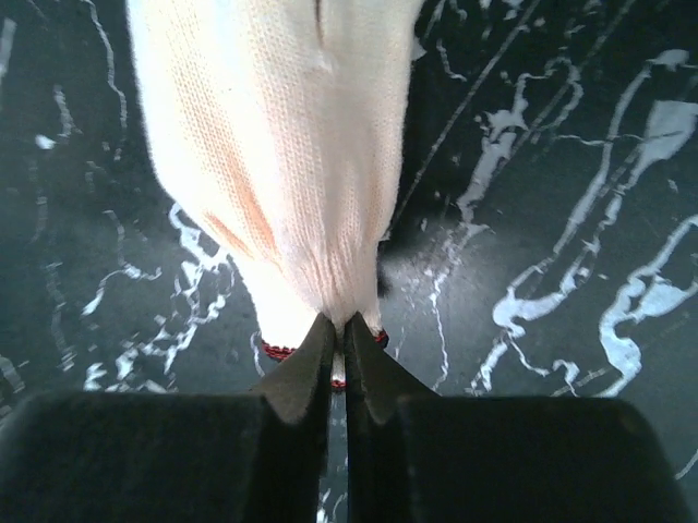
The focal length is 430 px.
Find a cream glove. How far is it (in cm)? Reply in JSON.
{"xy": [275, 98], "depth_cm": 11.7}
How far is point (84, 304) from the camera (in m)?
0.195
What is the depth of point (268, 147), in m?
0.123
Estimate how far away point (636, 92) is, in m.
0.123
